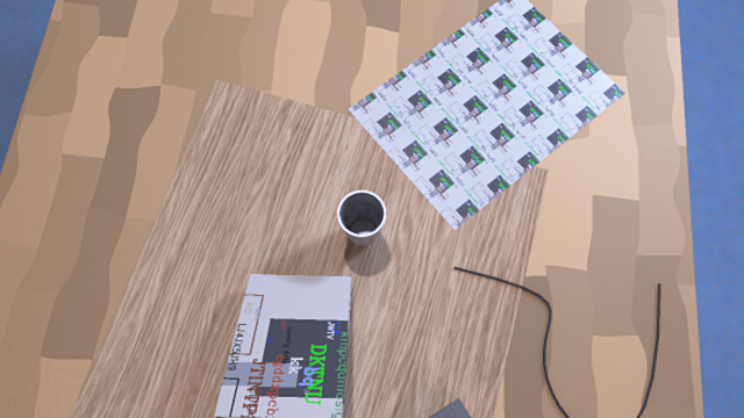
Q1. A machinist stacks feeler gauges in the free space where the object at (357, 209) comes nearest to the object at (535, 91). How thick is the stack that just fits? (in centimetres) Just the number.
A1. 7.1

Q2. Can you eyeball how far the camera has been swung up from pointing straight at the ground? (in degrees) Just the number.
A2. 18

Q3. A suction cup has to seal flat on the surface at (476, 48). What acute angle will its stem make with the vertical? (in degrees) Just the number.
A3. 0

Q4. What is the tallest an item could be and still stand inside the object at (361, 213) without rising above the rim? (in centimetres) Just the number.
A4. 7.5

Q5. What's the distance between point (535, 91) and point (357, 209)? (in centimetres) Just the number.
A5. 29.1

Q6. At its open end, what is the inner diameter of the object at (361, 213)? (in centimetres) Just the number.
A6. 4.8

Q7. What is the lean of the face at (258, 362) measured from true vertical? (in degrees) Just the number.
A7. 58

